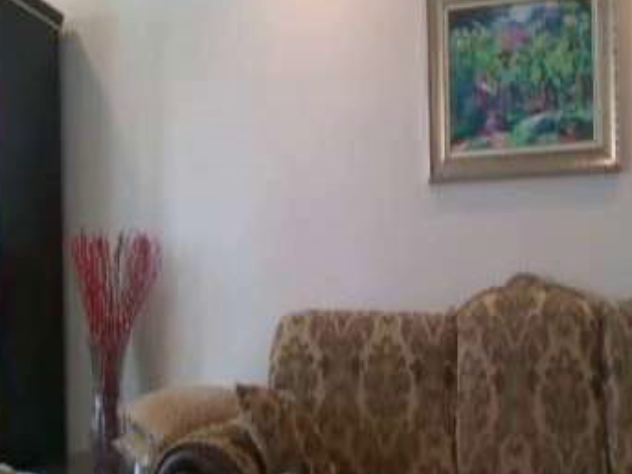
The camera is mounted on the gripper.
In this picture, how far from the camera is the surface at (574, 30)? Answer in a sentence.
The z-distance from the camera to the surface at (574, 30) is 8.1 feet.
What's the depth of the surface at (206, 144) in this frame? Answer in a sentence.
From where the picture was taken, the surface at (206, 144) is about 9.8 feet away.
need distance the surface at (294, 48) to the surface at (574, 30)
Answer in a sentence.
The distance of the surface at (294, 48) from the surface at (574, 30) is about 4.1 feet.
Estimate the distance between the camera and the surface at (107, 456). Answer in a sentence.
The distance between the lens and the surface at (107, 456) is 8.8 feet.
